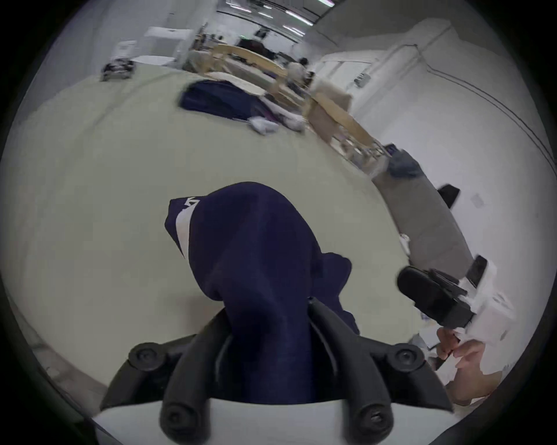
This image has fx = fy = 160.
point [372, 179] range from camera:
111 centimeters
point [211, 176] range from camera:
27 centimeters
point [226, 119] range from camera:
42 centimeters
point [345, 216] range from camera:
48 centimeters
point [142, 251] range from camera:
15 centimeters
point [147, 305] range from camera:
13 centimeters
